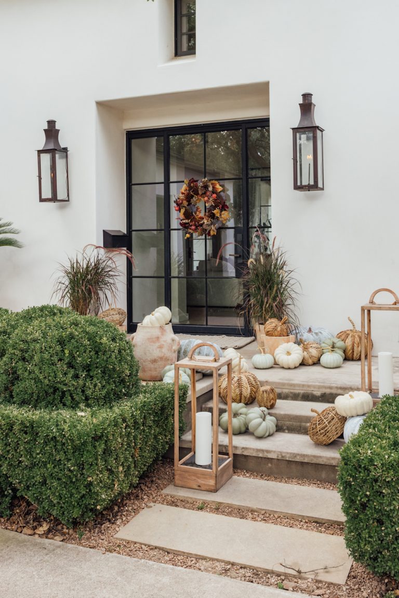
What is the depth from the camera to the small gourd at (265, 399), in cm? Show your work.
Edges: (268, 385), (268, 409)
Physical span across the line of sight ~ 16.4 cm
Apparent span = 409 - 385 = 24 px
Focal length ~ 580 px
Depth = focal length * physical span / apparent span = 580 * 16.4 / 24 = 396.3 cm
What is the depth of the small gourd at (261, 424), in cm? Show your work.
Edges: (261, 407), (261, 438)
Physical span across the line of sight ~ 20.5 cm
Apparent span = 438 - 407 = 31 px
Depth = focal length * physical span / apparent span = 580 * 20.5 / 31 = 383.5 cm
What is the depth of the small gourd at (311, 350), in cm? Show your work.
Edges: (310, 341), (310, 365)
Physical span across the line of sight ~ 21.2 cm
Apparent span = 365 - 341 = 24 px
Depth = focal length * physical span / apparent span = 580 * 21.2 / 24 = 512.3 cm
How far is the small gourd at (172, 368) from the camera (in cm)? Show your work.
Edges: (161, 372), (190, 372)
Physical span across the line of sight ~ 21.3 cm
Apparent span = 190 - 161 = 29 px
Depth = focal length * physical span / apparent span = 580 * 21.3 / 29 = 426.0 cm
